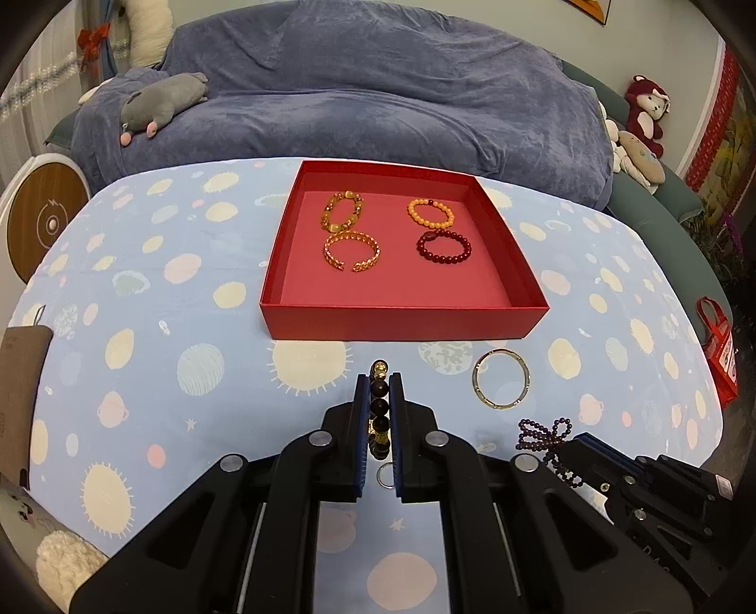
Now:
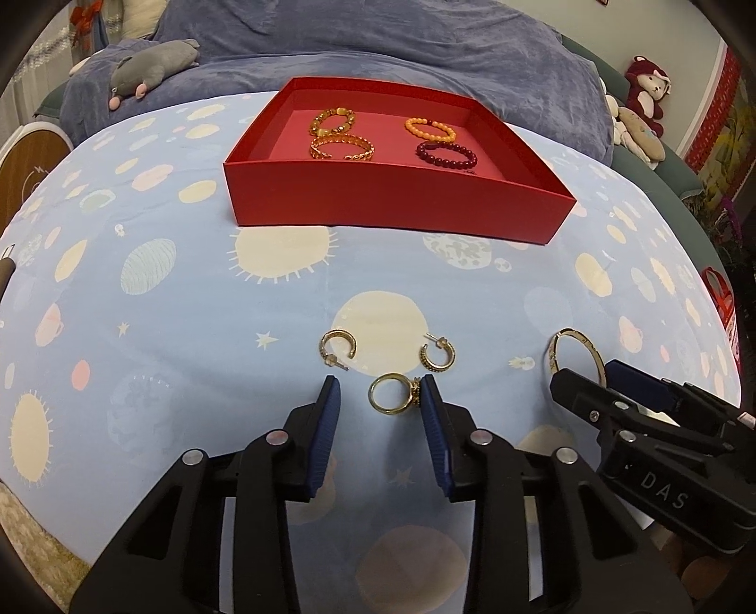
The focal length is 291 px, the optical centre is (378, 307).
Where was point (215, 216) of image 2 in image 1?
[251, 326]
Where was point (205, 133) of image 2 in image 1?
[225, 215]
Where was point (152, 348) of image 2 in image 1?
[220, 441]
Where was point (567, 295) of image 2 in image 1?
[534, 384]
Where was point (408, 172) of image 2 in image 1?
[406, 311]
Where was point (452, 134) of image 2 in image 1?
[450, 217]
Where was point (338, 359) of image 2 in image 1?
hidden
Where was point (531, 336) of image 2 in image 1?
[497, 425]
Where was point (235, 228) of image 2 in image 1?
[269, 341]
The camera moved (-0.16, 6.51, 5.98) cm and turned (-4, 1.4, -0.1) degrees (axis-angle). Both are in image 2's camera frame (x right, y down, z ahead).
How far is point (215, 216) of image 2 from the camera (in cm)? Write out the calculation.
Match in image 1: (251, 326)
Lens distortion: too large to triangulate
Depth ≈ 17.7 cm
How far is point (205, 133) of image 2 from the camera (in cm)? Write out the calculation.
Match in image 1: (225, 215)
Lens distortion: too large to triangulate
Depth ≈ 25.6 cm
